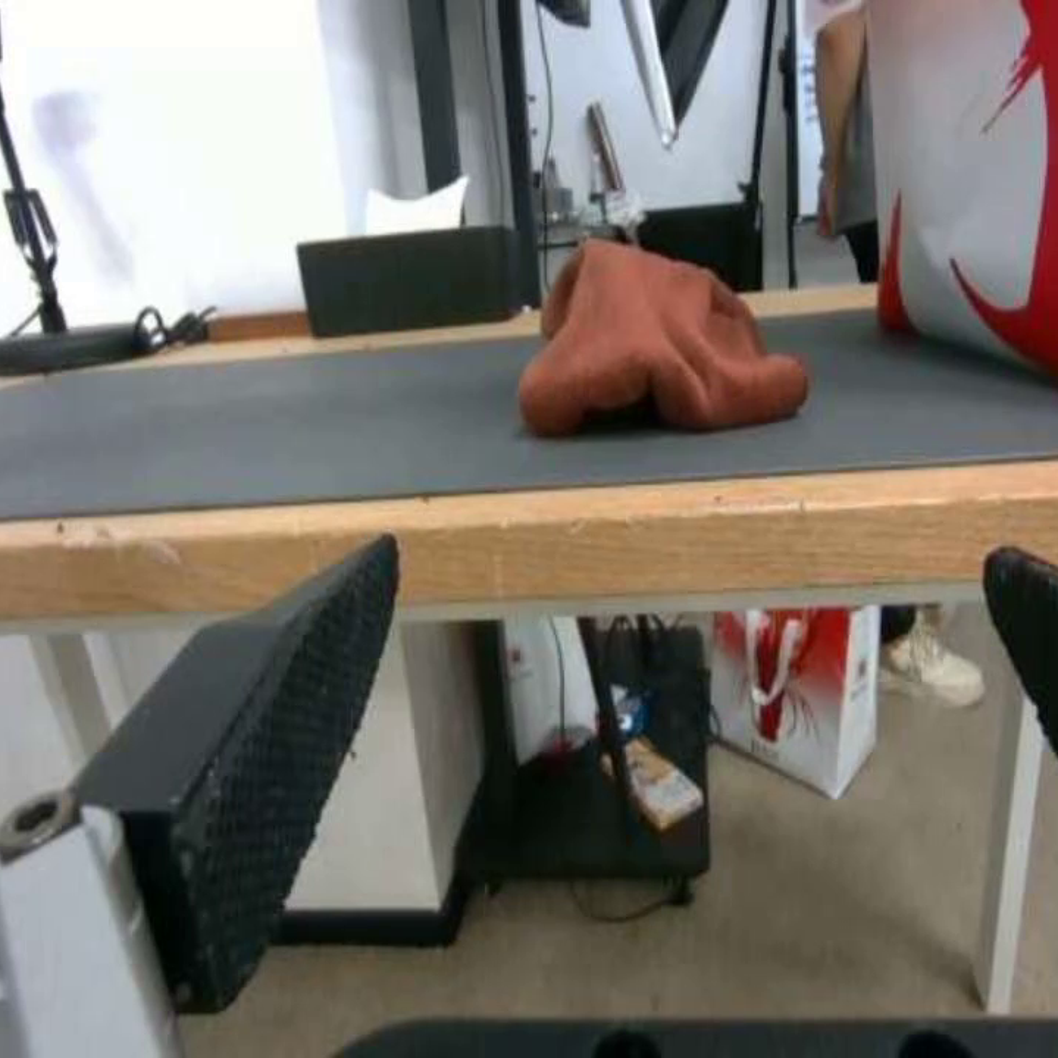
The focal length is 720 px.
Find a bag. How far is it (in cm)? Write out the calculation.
Position in the image: (795, 670)
Edges: (713, 702), (875, 702)
Span in pixels = 875 - 713 = 162 px
Real span: about 32.6 cm
Distance = focal length * real span / span in pixels = 720 * 32.6 / 162 = 144.9 cm
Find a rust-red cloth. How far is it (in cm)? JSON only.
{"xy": [642, 328], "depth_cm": 31.9}
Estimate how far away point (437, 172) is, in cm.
102.3
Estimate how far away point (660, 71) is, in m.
1.347
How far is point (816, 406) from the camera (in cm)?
34.4
